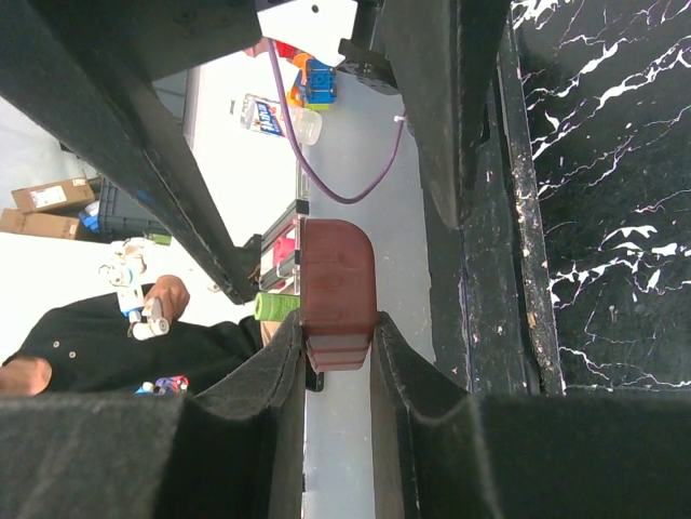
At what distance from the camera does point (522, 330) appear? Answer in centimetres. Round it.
37 cm, roughly.

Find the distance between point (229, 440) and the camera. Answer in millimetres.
The camera is 47 mm from point (229, 440).

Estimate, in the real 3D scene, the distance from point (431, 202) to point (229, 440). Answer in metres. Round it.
About 0.47 m.

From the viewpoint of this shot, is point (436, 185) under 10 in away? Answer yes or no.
yes

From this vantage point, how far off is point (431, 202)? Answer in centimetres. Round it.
The depth is 50 cm.

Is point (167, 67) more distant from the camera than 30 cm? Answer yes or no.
no

